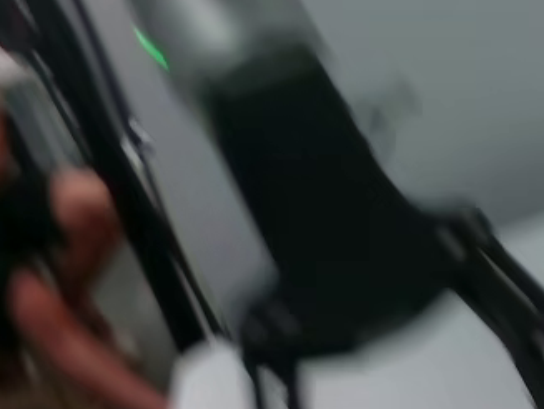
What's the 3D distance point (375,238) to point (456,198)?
~495 millimetres.

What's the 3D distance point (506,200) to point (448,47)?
~142 millimetres.

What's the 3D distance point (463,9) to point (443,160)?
~129 millimetres.

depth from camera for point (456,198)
~847 millimetres.

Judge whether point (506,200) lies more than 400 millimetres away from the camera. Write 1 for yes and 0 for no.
1

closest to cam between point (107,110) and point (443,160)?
Point (443,160).

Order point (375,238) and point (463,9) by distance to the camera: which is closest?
Point (375,238).

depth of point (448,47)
~801 millimetres.

